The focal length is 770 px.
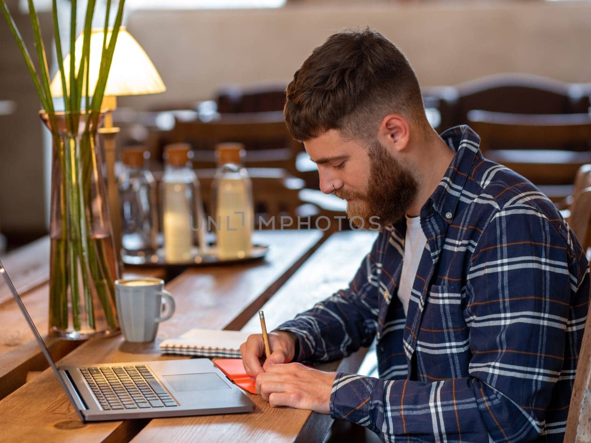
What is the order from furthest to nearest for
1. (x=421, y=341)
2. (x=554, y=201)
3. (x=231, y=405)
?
(x=554, y=201), (x=421, y=341), (x=231, y=405)

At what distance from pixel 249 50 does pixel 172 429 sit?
4717 millimetres

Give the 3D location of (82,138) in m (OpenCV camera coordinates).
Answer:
(-0.35, -0.13, 1.25)

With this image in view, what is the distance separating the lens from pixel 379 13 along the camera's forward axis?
207 inches

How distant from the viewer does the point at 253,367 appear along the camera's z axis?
1063 millimetres

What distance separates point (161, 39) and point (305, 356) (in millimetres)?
4579

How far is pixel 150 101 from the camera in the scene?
5481 millimetres

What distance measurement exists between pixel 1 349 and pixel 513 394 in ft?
2.55

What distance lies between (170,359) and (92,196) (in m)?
0.31

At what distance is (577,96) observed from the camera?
4168 millimetres

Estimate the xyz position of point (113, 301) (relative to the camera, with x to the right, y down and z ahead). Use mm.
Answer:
(-307, 134, 1296)

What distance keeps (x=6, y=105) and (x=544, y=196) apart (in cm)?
479

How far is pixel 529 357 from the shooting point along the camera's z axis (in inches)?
37.3

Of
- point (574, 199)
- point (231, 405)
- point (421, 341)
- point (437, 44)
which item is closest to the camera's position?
point (231, 405)

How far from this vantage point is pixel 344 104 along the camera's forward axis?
1120 mm

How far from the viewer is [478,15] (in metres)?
5.09

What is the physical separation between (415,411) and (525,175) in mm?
1766

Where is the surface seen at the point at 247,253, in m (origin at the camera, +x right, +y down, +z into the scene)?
(-0.11, 0.07, 1.80)

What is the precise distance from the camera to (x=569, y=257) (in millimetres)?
1021

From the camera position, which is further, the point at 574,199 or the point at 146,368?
the point at 574,199

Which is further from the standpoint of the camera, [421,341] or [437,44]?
[437,44]

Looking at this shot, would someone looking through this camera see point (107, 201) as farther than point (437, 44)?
No

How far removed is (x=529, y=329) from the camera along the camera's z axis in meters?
0.96
